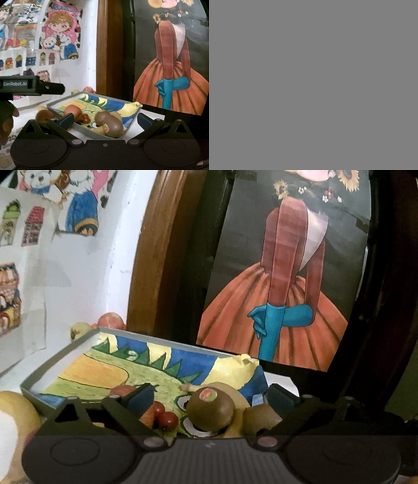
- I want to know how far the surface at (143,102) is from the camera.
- Approx. 70.9 cm
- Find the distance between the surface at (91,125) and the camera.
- Approx. 32.1 cm
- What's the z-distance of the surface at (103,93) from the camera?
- Approx. 62.0 cm
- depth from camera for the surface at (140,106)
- Approx. 37.5 cm
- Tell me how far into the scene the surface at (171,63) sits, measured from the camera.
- Approx. 52.0 cm
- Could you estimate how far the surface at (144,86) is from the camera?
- Approx. 67.5 cm
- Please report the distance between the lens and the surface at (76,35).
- Approx. 50.3 cm
